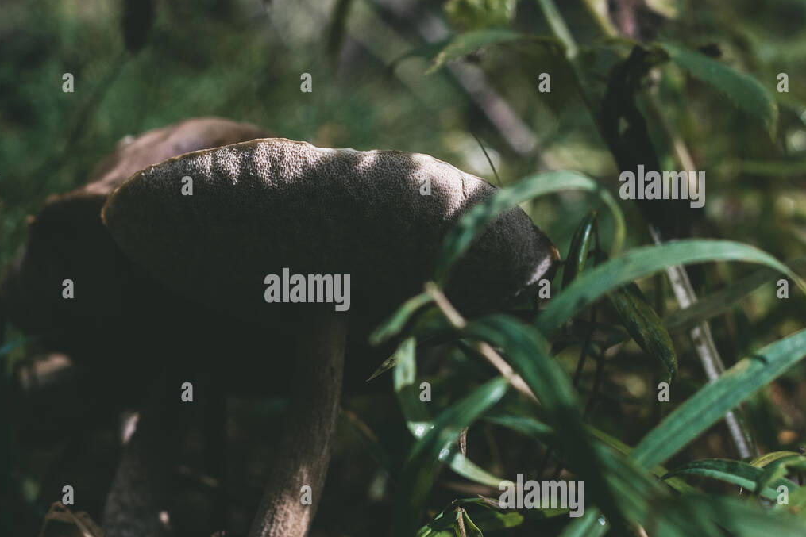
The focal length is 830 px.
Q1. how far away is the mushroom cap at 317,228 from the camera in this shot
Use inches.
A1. 6.1 inches.

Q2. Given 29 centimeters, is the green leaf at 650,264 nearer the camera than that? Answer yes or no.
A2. yes

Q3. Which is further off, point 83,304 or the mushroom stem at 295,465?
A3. Point 83,304 is deeper.

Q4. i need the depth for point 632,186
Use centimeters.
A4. About 19.9 centimeters.

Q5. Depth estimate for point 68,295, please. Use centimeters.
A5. It's about 21.2 centimeters away.

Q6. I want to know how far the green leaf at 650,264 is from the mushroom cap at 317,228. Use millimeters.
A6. I'd say 58 millimeters.

